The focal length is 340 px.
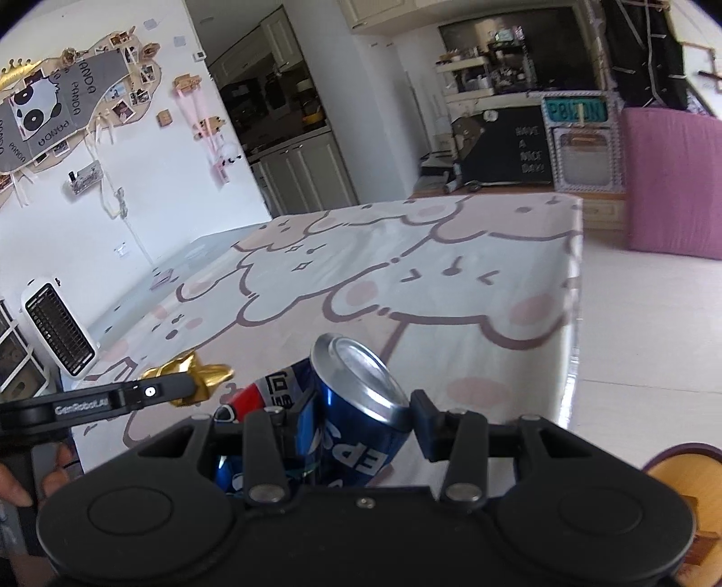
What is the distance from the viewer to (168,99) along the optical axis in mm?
1009

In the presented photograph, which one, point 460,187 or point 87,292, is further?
point 460,187

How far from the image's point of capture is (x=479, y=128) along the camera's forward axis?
1.802m

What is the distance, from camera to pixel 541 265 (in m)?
0.332

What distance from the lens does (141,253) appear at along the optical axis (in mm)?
1071

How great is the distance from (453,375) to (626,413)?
98.5 cm

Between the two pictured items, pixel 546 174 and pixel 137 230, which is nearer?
pixel 137 230

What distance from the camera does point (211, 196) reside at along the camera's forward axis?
1.273 metres

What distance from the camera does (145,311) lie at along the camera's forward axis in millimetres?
726

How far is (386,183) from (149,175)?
1695mm

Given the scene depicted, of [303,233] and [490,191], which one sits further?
[490,191]

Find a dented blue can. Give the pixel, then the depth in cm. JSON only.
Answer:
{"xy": [361, 406], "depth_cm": 11.3}

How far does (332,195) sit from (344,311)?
8.443 ft

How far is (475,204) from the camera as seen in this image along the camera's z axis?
529 millimetres

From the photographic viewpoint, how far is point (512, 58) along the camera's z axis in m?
1.456

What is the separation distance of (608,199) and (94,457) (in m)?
2.297

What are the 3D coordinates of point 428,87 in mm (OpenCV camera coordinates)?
(449, -1717, 2115)

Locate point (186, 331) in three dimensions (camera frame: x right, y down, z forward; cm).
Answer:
(-30.2, 2.6, 50.6)
